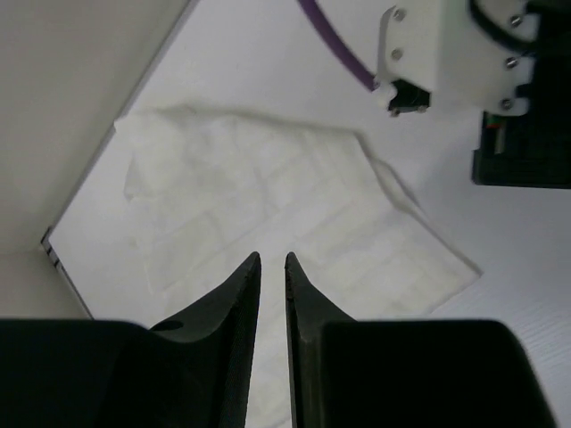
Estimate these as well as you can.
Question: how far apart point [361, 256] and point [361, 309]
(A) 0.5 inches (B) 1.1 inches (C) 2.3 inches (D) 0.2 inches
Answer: C

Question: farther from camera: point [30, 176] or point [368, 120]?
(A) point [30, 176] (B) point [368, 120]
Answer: A

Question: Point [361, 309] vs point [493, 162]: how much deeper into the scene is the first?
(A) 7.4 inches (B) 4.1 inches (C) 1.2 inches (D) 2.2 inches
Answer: A

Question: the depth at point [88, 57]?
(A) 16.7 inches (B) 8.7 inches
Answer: A

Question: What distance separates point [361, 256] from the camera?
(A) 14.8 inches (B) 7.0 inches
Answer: A

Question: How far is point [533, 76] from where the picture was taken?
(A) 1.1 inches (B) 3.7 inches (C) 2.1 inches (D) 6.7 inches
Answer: D

